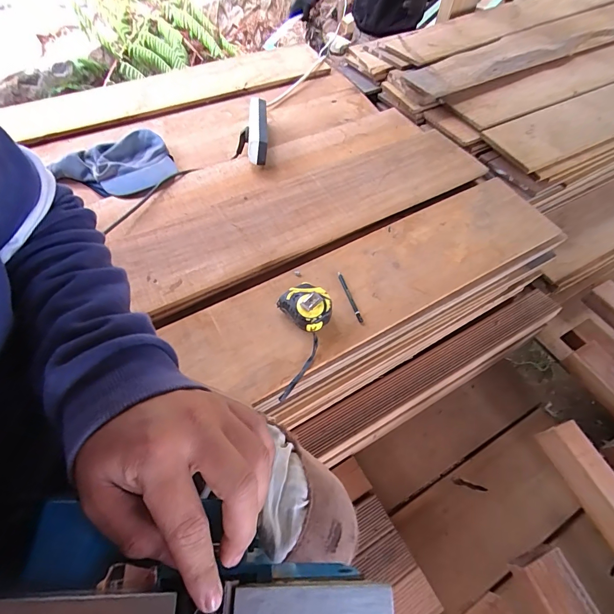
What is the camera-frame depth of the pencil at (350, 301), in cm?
60.4
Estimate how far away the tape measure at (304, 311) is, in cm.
56.7
